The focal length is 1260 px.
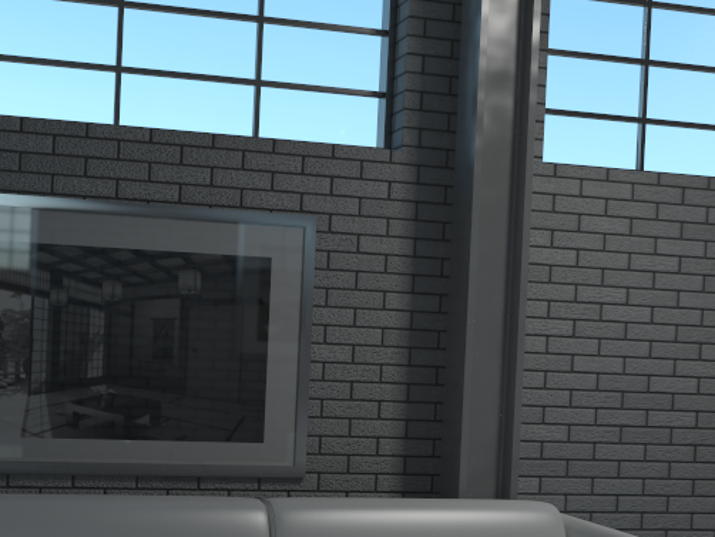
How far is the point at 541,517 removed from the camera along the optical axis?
434 cm

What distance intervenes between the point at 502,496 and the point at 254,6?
2153 mm

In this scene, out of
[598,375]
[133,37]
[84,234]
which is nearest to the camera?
[84,234]

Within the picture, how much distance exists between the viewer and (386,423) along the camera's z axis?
195 inches

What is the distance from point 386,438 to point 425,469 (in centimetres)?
21

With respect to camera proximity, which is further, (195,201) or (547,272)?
(547,272)

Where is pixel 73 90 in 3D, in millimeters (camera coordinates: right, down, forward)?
(-1086, -677, 4850)

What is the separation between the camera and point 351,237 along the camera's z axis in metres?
4.95

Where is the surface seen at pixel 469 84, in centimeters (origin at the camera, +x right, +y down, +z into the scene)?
(42, -69, 489)

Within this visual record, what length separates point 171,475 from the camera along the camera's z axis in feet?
15.3

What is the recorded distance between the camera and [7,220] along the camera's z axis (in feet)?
14.9

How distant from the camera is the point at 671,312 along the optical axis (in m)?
5.35

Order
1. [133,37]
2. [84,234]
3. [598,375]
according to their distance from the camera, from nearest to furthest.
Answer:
[84,234] < [133,37] < [598,375]

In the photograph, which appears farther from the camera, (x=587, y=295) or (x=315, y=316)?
(x=587, y=295)

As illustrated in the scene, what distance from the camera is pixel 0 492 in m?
4.50

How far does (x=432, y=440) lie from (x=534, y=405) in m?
0.46

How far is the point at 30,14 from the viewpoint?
4815 millimetres

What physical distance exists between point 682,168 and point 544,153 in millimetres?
658

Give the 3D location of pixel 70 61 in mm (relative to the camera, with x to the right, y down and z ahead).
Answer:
(-1091, -782, 4833)

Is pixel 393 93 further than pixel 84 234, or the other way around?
pixel 393 93

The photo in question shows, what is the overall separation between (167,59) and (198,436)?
4.83ft

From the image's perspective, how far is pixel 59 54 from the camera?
15.9 feet

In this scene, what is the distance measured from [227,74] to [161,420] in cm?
139
